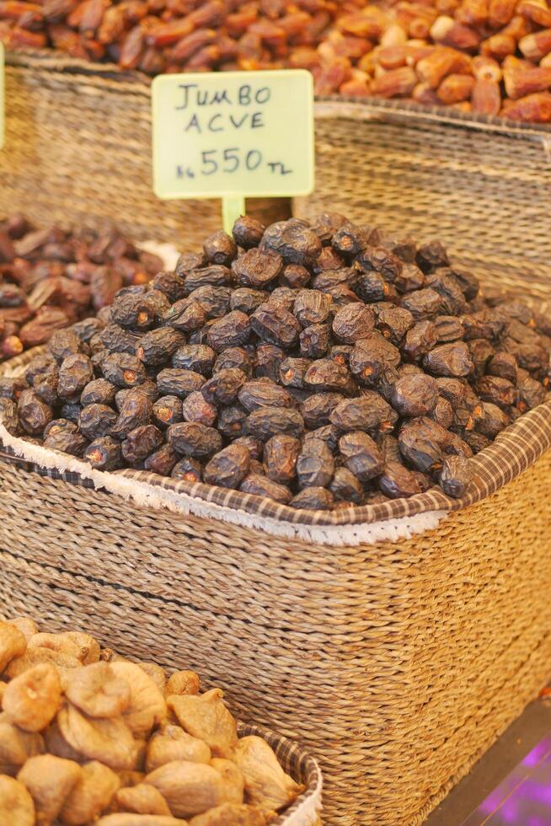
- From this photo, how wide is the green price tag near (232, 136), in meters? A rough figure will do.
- 0.11 meters
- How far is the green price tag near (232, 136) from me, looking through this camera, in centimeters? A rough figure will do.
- 99 centimeters
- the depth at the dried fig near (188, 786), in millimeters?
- 666 millimeters
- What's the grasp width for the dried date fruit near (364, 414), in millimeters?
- 21 millimeters
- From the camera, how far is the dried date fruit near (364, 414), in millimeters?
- 759 millimeters
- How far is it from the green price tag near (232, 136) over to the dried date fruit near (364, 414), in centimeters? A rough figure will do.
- 31 centimeters
